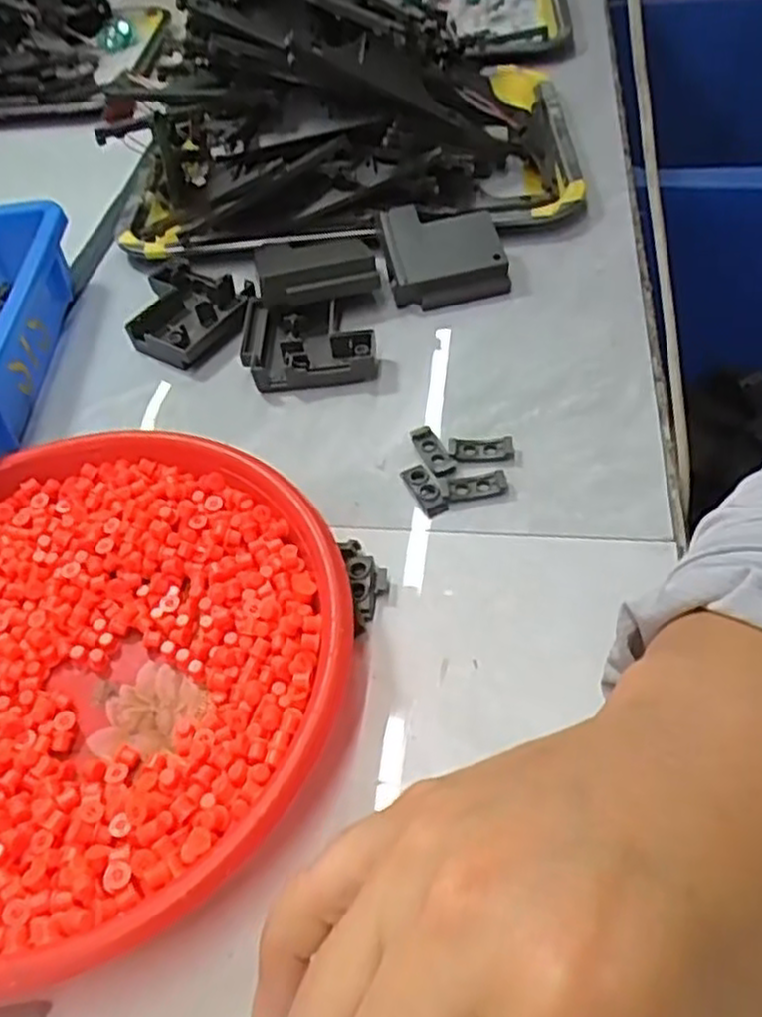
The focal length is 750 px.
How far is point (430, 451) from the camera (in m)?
0.41
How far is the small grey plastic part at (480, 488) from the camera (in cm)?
39.5
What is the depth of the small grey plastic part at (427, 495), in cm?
39.7
